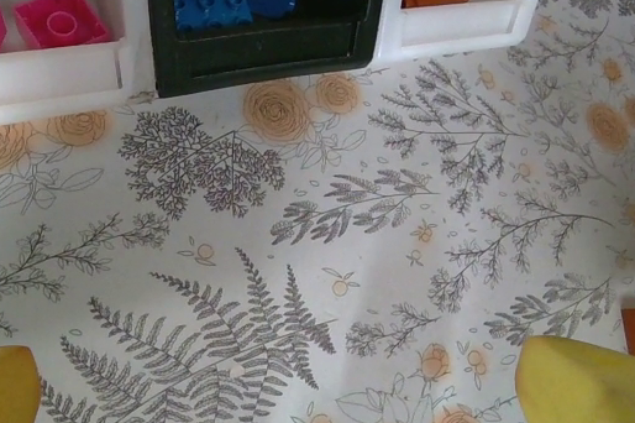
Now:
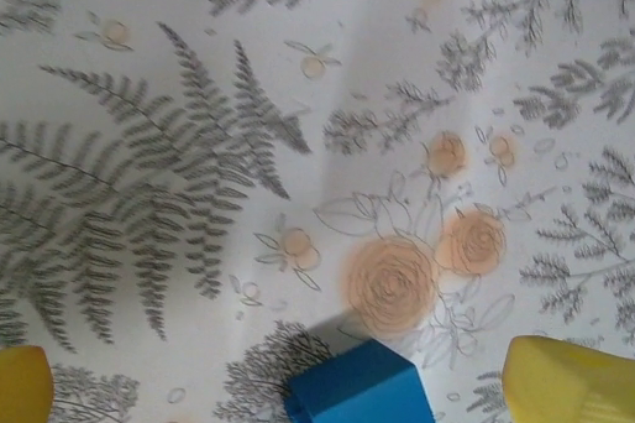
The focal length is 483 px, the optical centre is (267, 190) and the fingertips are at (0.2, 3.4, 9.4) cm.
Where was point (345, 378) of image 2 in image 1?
out of view
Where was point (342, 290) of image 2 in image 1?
out of view
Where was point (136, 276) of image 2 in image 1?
out of view
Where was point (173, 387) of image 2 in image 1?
out of view
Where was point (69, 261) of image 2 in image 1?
out of view
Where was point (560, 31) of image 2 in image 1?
[514, 272]
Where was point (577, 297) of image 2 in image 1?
out of view
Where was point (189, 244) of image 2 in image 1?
[240, 421]
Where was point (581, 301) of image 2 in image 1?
out of view
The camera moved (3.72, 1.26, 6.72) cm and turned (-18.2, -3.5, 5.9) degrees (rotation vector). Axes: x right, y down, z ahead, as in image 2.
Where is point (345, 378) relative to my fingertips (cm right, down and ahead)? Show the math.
In image 1: out of view, so can't triangulate
Depth by eye: about 16.7 cm
Right of the camera = (x - centre x) * depth / focal length = (345 - 267) * 16.7 / 483 = 2.7 cm
Down from the camera = (y - centre y) * depth / focal length = (378 - 190) * 16.7 / 483 = 6.5 cm
From the fingertips = (right, down, depth) - fingertips = (2.7, 6.5, 16.7) - (0.2, 3.4, 9.4) = (2.5, 3.1, 7.3) cm
Between the fingers? no
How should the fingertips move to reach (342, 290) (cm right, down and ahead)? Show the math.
In image 1: out of view, so can't triangulate
Depth by eye: about 18.6 cm
Right of the camera = (x - centre x) * depth / focal length = (342 - 267) * 18.6 / 483 = 2.9 cm
Down from the camera = (y - centre y) * depth / focal length = (290 - 190) * 18.6 / 483 = 3.9 cm
From the fingertips = (right, down, depth) - fingertips = (2.9, 3.9, 18.6) - (0.2, 3.4, 9.4) = (2.7, 0.5, 9.2) cm
Between the fingers? no
